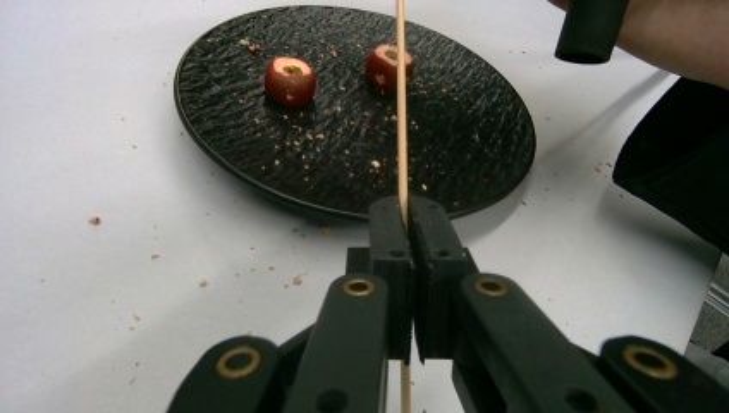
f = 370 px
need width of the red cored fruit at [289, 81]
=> I'd estimate 0.028 m.
